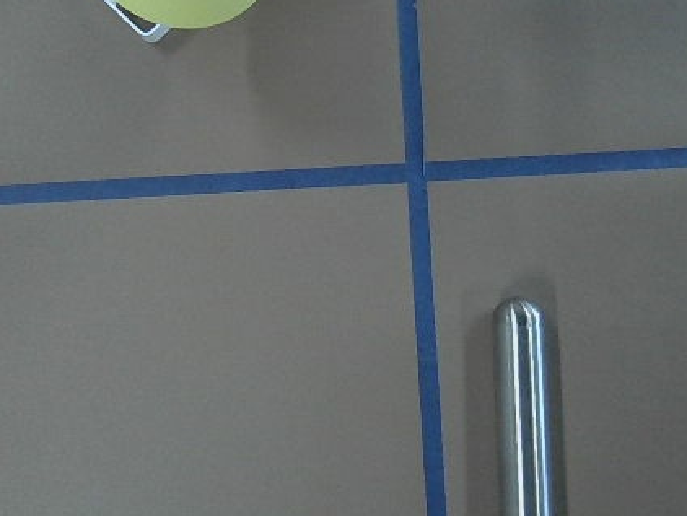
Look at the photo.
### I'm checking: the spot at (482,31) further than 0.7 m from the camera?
no

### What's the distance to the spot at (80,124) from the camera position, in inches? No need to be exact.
I'd estimate 14 in.

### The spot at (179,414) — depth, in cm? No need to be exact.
The spot at (179,414) sits about 37 cm away.

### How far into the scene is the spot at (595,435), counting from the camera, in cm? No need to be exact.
The camera is 38 cm from the spot at (595,435).

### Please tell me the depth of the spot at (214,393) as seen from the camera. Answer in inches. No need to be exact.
I'd say 15 in.

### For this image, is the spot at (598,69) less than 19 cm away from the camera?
no

